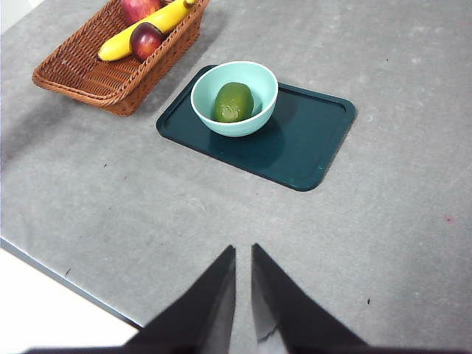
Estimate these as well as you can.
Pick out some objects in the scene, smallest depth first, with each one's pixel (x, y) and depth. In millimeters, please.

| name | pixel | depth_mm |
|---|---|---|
| green avocado | [234, 102] | 450 |
| dark green tray | [305, 130] | 465 |
| light turquoise bowl | [263, 84] | 467 |
| red apple | [146, 37] | 539 |
| yellow banana | [166, 18] | 568 |
| brown wicker basket | [74, 70] | 582 |

